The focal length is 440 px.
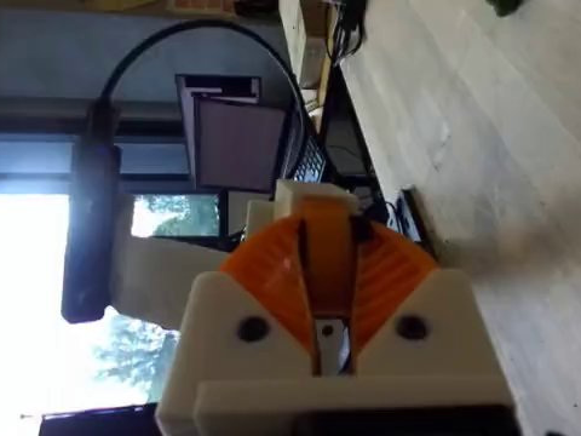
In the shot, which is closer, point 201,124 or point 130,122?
point 201,124

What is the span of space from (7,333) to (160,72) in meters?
2.372

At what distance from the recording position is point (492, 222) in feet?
1.136

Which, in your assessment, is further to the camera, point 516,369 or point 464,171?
point 464,171

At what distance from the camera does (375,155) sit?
2.049 ft

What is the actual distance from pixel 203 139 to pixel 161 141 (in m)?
3.168

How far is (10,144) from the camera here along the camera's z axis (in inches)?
167.51

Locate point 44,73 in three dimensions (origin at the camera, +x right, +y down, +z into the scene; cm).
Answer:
(-215.8, -127.7, 404.2)

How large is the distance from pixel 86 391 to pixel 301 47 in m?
2.641

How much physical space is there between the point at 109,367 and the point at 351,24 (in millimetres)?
3044

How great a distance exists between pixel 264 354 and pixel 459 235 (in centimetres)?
32.3

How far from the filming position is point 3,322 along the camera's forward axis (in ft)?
10.529

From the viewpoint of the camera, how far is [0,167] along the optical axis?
4.236 meters

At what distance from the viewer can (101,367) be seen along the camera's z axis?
10.166 feet

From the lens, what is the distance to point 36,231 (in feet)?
12.401

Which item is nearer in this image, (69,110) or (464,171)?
(464,171)

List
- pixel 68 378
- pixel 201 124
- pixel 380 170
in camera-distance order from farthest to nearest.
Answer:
pixel 68 378 > pixel 201 124 > pixel 380 170

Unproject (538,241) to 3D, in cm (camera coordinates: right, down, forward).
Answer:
(17.0, 1.6, 29.3)

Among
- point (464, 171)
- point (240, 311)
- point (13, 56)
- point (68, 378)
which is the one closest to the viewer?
point (240, 311)

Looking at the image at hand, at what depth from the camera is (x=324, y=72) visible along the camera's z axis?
135.7cm

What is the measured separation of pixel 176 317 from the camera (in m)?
0.312

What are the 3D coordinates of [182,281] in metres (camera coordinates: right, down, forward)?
(-0.075, 0.044, 0.314)

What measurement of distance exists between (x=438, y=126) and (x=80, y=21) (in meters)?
4.126
